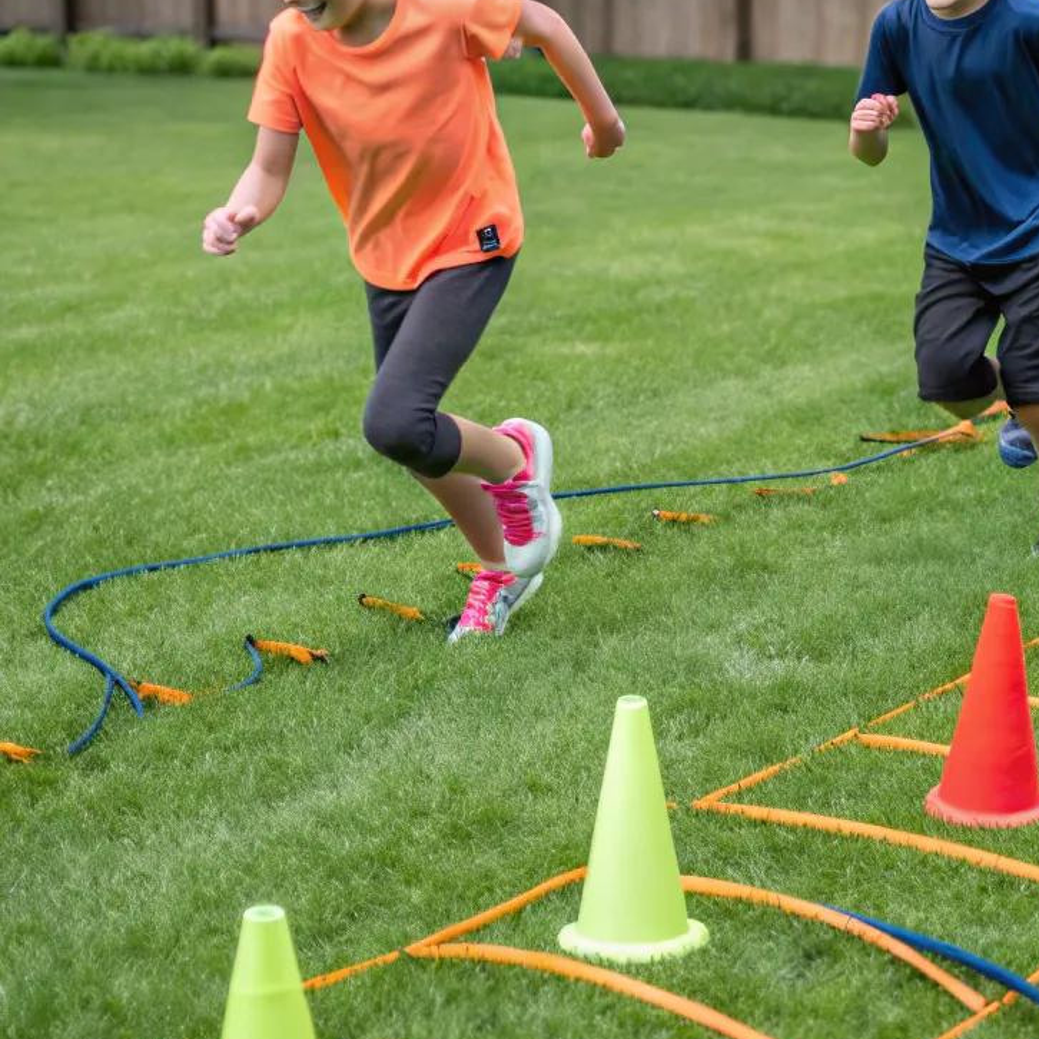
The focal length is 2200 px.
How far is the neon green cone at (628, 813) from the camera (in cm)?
327.7
